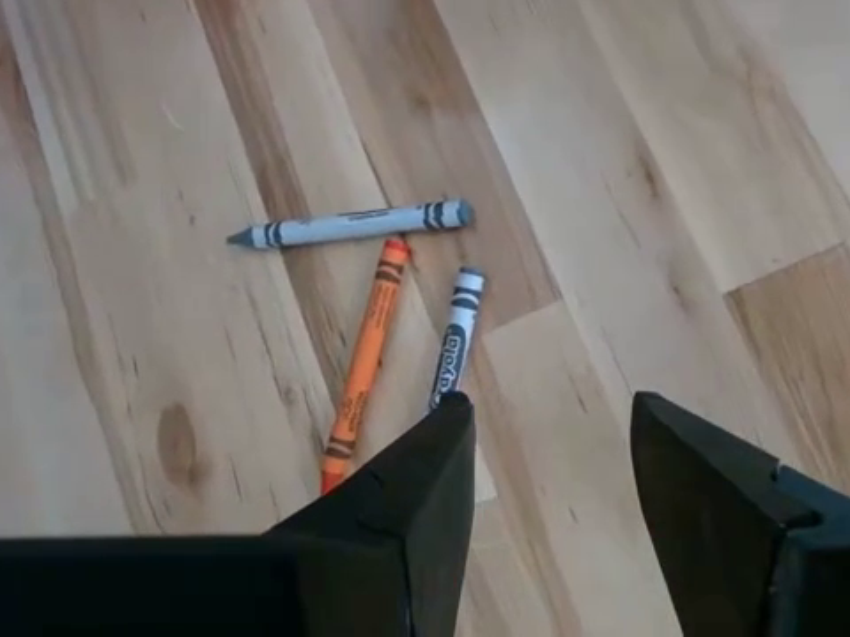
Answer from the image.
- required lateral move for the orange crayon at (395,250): left
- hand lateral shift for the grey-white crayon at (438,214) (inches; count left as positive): 1.3
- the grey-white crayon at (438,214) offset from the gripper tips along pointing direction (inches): 3.6
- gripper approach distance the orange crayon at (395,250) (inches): 3.6
